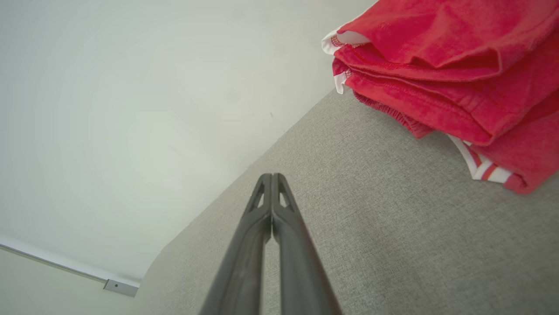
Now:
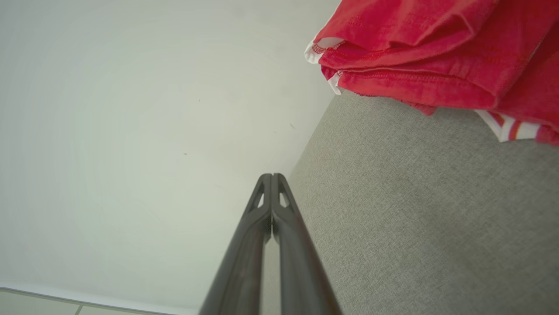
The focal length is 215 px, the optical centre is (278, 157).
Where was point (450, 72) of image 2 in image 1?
[459, 103]
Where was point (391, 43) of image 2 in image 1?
[414, 58]
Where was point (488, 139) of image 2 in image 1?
[462, 174]
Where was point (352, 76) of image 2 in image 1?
[361, 79]
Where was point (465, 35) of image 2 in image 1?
[489, 71]
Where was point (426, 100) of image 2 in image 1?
[428, 121]
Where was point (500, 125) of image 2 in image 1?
[477, 164]
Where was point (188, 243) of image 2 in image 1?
[122, 200]
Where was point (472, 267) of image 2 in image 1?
[420, 281]
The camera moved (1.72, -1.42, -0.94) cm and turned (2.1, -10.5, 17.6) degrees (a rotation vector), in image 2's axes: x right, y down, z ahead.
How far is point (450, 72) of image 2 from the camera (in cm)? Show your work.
Match in image 1: (459, 103)
Lens distortion: too large to triangulate
Estimated depth: about 10.6 cm
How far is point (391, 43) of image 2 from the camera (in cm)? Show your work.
Match in image 1: (414, 58)
Lens distortion: small
Corrected for the turn = (414, 58) rotated by (-2.1, 10.5, -17.6) degrees = (431, 9)
Disparity in x = 431 - 391 = 40 px
Pixels from centre = 431 - 278 = 153 px
Depth = (focal length * move right - pixels from centre * move ahead) / disparity = (215 * 1.72 - 153 * (-0.94)) / 40 = (369.8 - (-143.82)) / 40 = 513.62 / 40 = 12.8 cm
